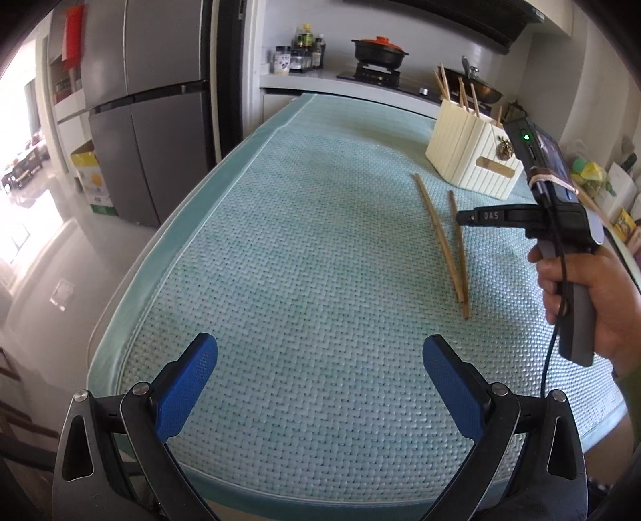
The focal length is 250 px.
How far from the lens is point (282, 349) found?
15.6 cm

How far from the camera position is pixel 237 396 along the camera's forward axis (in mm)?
130

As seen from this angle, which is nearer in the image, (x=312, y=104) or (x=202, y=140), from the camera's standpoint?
(x=312, y=104)

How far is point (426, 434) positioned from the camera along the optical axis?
0.399ft

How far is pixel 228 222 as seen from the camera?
23.1cm

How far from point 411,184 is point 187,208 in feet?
0.968

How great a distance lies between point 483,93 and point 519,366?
1076mm

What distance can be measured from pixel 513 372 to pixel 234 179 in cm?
36.5

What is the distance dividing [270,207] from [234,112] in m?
0.686

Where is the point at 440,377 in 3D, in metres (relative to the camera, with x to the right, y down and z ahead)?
(0.051, 0.047, 0.087)

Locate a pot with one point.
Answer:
[379,50]

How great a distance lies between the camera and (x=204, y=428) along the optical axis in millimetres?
112

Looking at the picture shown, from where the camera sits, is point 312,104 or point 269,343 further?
point 312,104

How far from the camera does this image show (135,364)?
0.413 ft

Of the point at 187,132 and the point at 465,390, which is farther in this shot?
the point at 187,132

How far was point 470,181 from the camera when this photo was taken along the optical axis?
33.7 cm

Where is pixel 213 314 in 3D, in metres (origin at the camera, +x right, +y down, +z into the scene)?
(-0.075, 0.035, 0.164)

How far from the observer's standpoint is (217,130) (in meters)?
0.759
